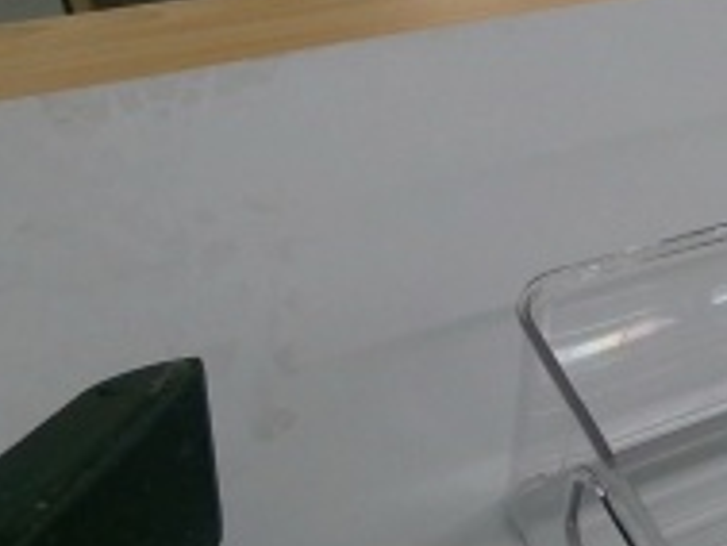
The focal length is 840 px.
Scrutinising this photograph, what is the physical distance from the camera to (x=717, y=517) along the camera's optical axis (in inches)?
8.05

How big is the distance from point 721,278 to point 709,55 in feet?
0.710

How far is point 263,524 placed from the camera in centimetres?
21.6

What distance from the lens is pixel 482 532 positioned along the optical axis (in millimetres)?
209

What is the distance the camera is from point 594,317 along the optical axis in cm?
17.4

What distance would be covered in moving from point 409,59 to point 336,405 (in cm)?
18.0

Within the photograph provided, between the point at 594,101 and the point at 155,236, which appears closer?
the point at 155,236

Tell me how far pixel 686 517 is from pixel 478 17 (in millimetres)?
286

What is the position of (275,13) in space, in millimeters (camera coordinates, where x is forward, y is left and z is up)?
(425, 40, 124)

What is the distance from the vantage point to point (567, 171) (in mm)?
308

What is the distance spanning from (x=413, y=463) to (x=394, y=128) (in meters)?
0.151

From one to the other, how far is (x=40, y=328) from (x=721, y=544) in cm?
20.6

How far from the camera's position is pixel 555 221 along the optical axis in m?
0.289

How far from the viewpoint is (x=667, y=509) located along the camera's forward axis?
0.207m

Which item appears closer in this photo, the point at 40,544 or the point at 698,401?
the point at 40,544

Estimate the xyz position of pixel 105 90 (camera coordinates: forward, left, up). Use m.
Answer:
(0.356, 0.099, 0.071)

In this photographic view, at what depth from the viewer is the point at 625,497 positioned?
133 mm

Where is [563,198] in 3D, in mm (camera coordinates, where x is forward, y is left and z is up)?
(297, -72, 27)

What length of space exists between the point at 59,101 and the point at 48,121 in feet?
0.039

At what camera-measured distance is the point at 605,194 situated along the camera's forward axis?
0.297 m

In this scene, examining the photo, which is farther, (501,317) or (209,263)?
(209,263)

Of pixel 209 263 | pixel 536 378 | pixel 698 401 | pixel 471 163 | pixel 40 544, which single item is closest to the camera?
pixel 40 544

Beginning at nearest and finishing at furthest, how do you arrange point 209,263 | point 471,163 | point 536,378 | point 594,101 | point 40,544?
1. point 40,544
2. point 536,378
3. point 209,263
4. point 471,163
5. point 594,101
